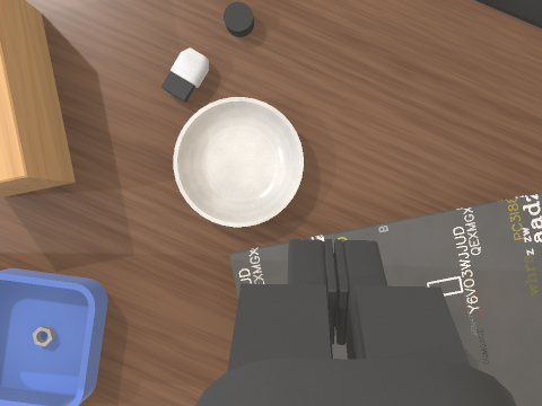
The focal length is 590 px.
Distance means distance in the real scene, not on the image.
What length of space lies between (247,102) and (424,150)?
0.13m

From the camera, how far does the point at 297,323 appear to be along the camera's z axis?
12.8 centimetres

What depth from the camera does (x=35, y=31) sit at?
1.392 ft

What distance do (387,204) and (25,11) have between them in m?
0.29

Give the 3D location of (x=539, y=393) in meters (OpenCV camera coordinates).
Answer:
(0.189, 0.134, 0.407)

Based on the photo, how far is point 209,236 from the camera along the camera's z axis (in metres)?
0.44

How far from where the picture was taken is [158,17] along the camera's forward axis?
1.445ft

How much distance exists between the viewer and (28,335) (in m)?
0.44

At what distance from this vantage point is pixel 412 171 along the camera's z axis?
0.43m

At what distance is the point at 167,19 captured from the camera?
0.44m

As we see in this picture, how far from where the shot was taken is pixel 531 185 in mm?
428

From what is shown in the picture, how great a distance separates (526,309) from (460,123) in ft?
0.47

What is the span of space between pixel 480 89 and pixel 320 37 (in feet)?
0.41

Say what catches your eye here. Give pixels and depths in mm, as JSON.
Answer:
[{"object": "cap", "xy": [238, 19], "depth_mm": 423}, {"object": "plug", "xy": [186, 74], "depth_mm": 422}, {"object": "tray", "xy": [11, 345], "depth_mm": 440}, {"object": "nut", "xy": [38, 337], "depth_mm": 436}, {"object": "bowl", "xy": [238, 161], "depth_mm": 433}, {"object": "book", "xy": [483, 289], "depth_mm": 409}]

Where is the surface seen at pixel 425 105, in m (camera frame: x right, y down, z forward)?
(0.114, -0.072, 0.432)
